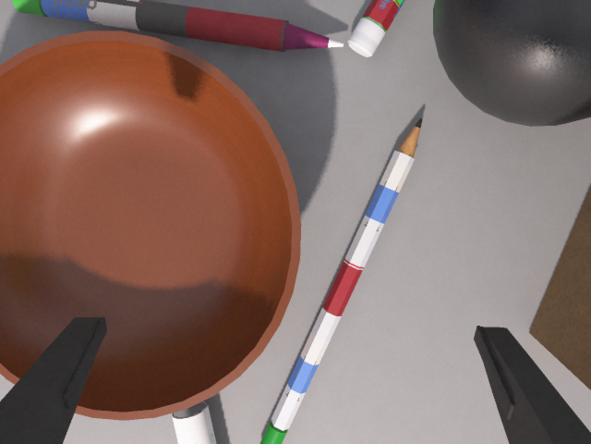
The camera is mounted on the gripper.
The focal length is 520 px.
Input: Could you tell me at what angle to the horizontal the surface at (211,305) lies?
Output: 31 degrees
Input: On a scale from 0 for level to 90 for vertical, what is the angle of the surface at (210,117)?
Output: 43 degrees
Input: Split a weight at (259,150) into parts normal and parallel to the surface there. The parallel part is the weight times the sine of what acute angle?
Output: 59 degrees
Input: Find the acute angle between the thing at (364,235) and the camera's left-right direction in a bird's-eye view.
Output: 66 degrees
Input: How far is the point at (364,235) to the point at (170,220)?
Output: 75mm
